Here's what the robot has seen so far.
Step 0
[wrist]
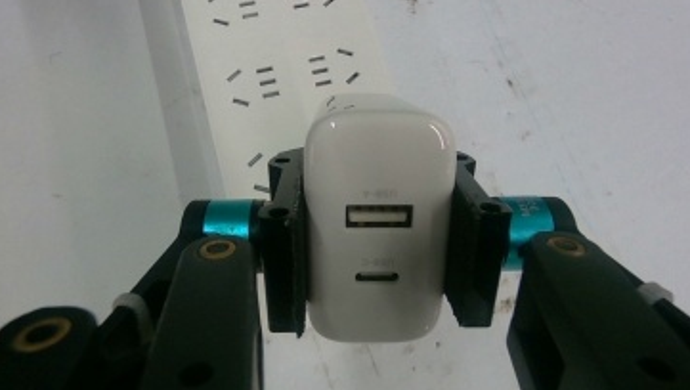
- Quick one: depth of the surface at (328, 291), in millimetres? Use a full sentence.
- From where the picture was taken, the surface at (328, 291) is about 99 mm away.
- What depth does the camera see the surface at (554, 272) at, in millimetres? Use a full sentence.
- From the lens, the surface at (554, 272) is about 68 mm away.
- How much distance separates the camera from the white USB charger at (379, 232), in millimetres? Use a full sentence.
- The z-distance from the camera to the white USB charger at (379, 232) is 94 mm.
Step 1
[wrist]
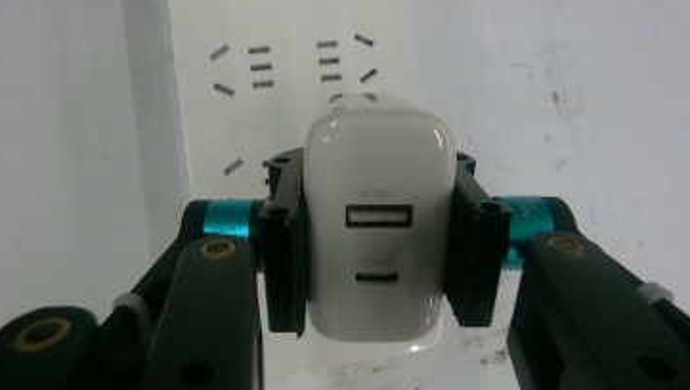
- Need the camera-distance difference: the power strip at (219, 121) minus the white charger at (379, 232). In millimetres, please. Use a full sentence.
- Behind the white charger at (379, 232), at a greater camera distance, sits the power strip at (219, 121), by 56 mm.
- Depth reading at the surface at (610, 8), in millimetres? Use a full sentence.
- The depth of the surface at (610, 8) is 210 mm.
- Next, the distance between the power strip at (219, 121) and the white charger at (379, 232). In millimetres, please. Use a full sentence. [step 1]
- A straight line from the power strip at (219, 121) to the white charger at (379, 232) would be 85 mm long.
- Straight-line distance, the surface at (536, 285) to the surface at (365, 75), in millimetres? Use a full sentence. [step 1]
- In the real scene, the surface at (536, 285) and the surface at (365, 75) are separated by 110 mm, point to point.
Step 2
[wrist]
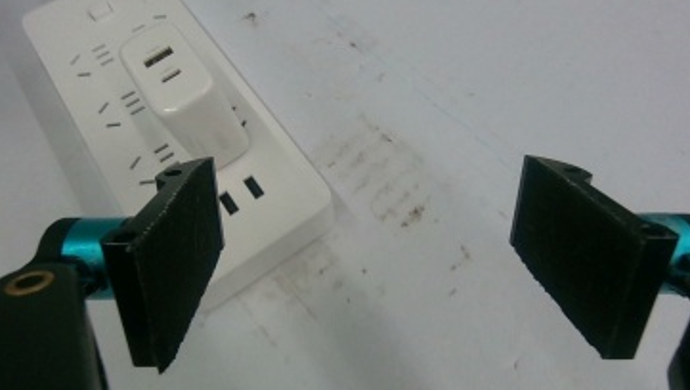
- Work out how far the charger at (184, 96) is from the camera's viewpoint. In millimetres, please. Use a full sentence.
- The camera is separated from the charger at (184, 96) by 160 mm.
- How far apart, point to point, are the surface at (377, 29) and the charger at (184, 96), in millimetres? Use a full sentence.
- From the surface at (377, 29) to the charger at (184, 96) it is 166 mm.
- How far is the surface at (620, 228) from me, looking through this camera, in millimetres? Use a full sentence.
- The camera sees the surface at (620, 228) at a depth of 75 mm.
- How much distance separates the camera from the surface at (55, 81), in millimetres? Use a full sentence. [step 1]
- The depth of the surface at (55, 81) is 171 mm.
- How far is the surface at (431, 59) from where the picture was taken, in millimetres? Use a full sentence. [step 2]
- From where the picture was taken, the surface at (431, 59) is about 272 mm away.
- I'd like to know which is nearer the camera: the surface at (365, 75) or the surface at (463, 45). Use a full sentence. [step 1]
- Of the surface at (365, 75) and the surface at (463, 45), the camera is closer to the surface at (365, 75).
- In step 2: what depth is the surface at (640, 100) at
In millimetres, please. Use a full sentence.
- The surface at (640, 100) has a depth from the camera of 257 mm.
